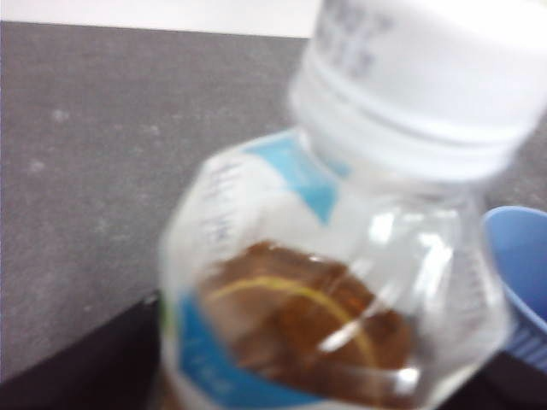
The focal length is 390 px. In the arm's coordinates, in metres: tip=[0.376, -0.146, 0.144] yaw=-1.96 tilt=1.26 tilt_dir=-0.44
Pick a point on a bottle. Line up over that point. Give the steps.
Bottle: at (304, 326)
Going straight down, the gripper lands at: (262, 374)
Error right in the picture ≈ 0.012 m
Error up in the picture ≈ 0.005 m
Picture right, in the arm's axes = (cos(yaw), sin(yaw)) = (cos(-1.96), sin(-1.96)) = (-0.379, -0.925)
Picture up, in the arm's axes = (-sin(yaw), cos(yaw)) = (0.925, -0.379)
Move = error right × picture right + error up × picture up = 0.012 × (-0.379, -0.925) + 0.005 × (0.925, -0.379) = (0.000, -0.013) m
Goal = tip + move = (0.376, -0.146) + (0.000, -0.013) = (0.376, -0.159) m
Length of the move = √(0.000² + (-0.013)²) = 0.013 m
Lined up to begin with (within 0.02 m)? 0.013 < 0.02, so yes
